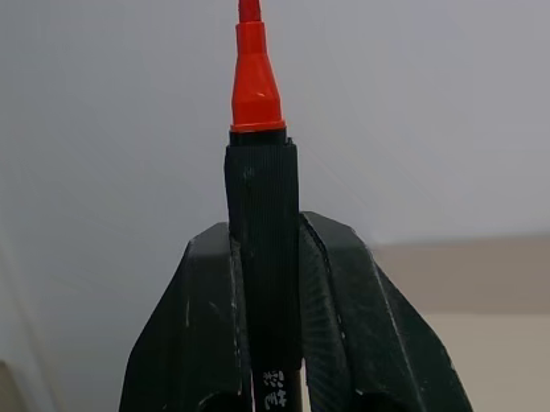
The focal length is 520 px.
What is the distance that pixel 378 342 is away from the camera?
66 millimetres

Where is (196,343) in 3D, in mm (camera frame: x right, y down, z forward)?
(-10, 17, 65)

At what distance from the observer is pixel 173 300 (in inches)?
2.92

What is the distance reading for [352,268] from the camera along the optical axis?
7.8 cm

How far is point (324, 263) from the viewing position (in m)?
0.080

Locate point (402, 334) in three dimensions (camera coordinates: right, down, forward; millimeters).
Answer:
(16, 16, 69)

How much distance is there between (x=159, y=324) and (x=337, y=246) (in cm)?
3.0

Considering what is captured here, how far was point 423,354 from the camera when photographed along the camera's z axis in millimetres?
67

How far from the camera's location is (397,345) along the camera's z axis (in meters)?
0.066

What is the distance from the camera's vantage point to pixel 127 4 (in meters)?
0.762

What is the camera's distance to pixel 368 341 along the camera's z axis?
0.066 metres

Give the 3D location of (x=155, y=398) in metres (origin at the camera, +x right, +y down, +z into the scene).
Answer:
(-0.014, 0.023, 0.061)

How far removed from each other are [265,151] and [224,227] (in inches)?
0.65

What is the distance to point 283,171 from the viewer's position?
0.089 meters

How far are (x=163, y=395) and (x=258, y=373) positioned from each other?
33 mm
